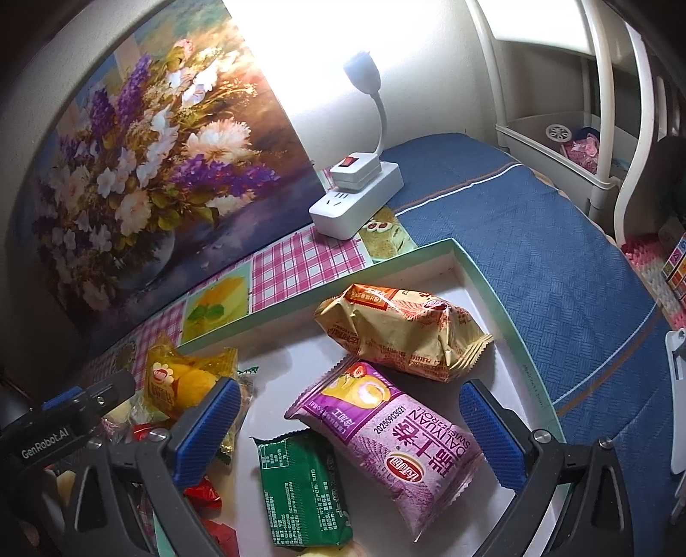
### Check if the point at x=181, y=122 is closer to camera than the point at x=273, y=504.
No

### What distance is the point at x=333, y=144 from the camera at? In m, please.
0.357 m

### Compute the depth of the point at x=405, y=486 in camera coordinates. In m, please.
0.093 m

